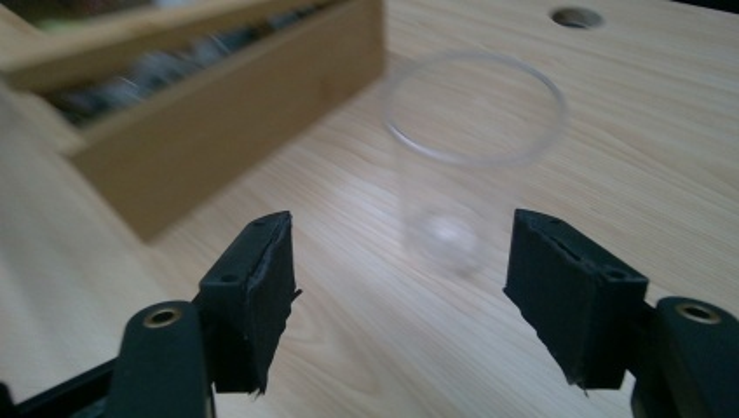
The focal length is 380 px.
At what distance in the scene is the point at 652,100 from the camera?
290mm

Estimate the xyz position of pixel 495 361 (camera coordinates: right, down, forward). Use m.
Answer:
(0.060, 0.071, 0.176)

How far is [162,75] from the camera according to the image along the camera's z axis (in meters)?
0.22

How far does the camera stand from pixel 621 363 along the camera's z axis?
7.1cm

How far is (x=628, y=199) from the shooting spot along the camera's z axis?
0.23m

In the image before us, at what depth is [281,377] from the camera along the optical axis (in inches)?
6.91

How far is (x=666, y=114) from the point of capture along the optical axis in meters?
0.28

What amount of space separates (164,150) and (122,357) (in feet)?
0.57

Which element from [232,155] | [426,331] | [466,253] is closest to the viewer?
[426,331]

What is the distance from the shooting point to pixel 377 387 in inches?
6.74

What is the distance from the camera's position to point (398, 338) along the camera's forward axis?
0.18 m

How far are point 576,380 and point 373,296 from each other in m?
0.13

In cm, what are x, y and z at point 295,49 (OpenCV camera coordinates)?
(-4.6, -10.2, 24.0)

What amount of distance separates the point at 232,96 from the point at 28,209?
0.530 feet

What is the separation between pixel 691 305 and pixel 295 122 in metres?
0.25

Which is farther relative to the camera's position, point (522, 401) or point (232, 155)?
point (232, 155)

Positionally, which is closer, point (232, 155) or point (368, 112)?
point (232, 155)
